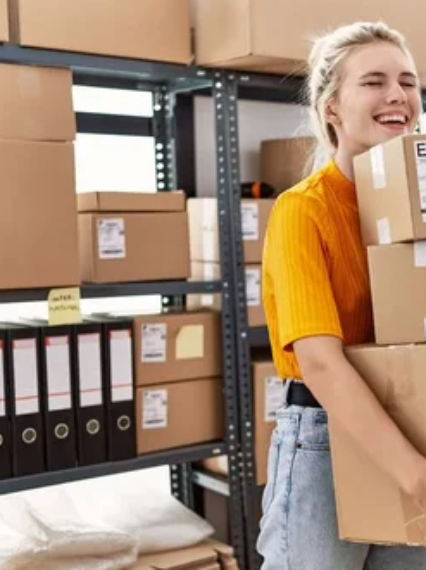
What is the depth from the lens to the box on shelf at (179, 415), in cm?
255.5
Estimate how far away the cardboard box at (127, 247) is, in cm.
246.3
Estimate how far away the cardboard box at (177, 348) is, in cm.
253.5
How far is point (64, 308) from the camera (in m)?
2.31
